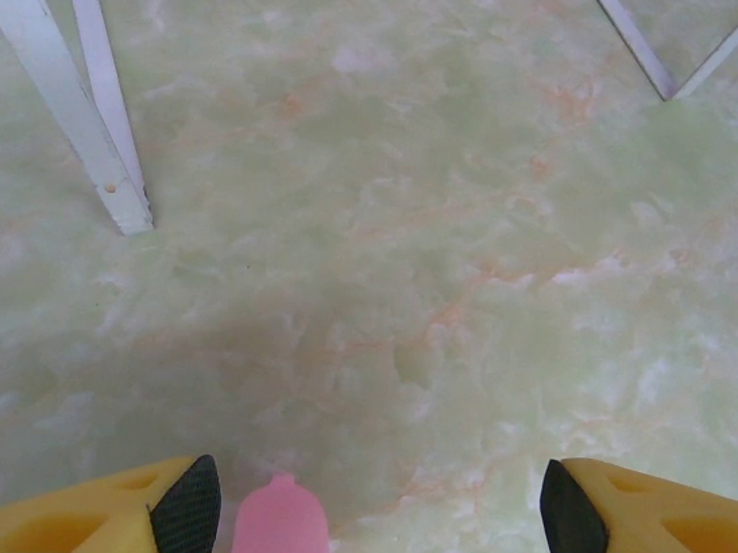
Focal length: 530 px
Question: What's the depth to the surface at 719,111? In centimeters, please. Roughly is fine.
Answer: 29 cm

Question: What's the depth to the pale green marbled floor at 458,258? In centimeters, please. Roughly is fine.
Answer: 23 cm

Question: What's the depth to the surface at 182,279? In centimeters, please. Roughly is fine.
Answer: 21 cm

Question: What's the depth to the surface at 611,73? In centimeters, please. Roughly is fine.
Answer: 29 cm

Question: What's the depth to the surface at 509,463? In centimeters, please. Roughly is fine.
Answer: 20 cm

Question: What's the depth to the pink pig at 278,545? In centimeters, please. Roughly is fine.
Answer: 15 cm

